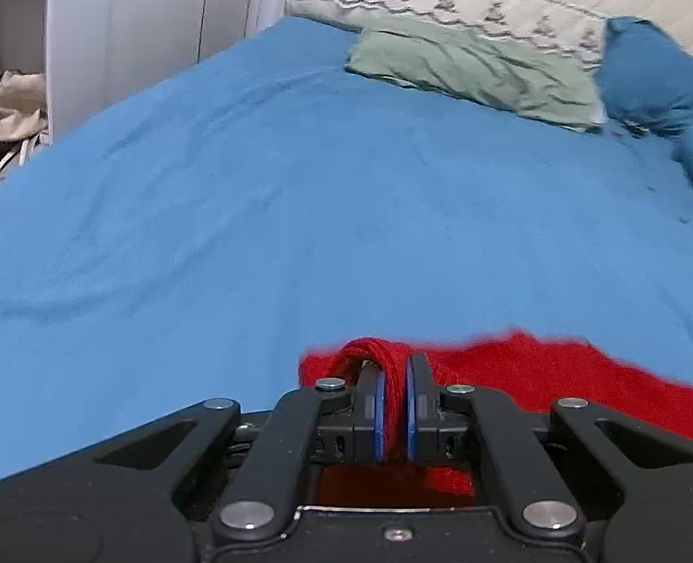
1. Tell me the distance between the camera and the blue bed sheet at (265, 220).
59 cm.
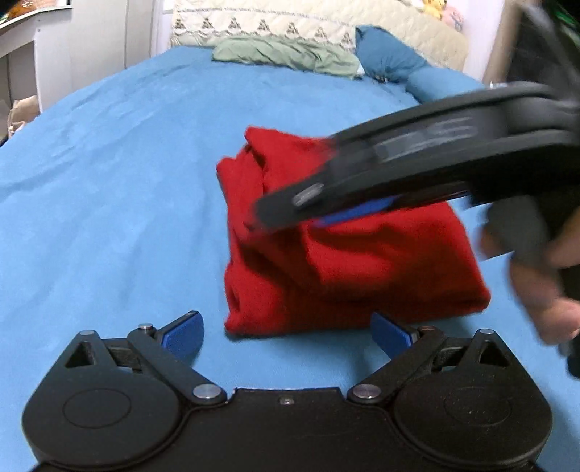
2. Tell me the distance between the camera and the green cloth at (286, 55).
87 cm.
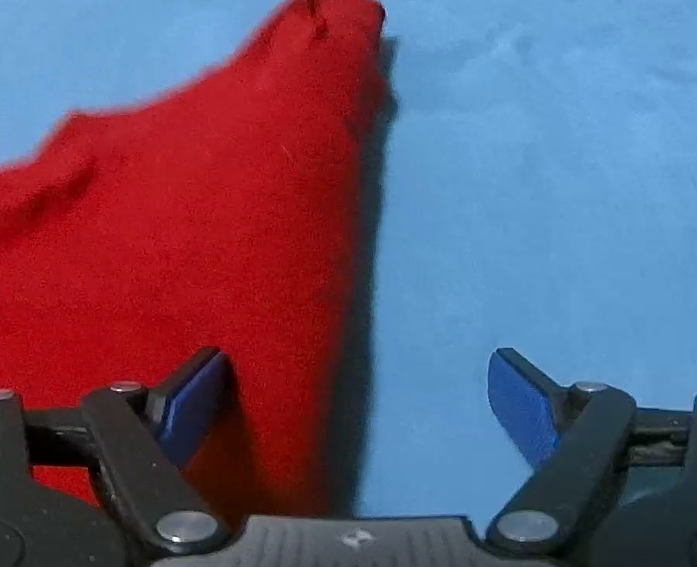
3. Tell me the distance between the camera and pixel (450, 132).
22 cm.
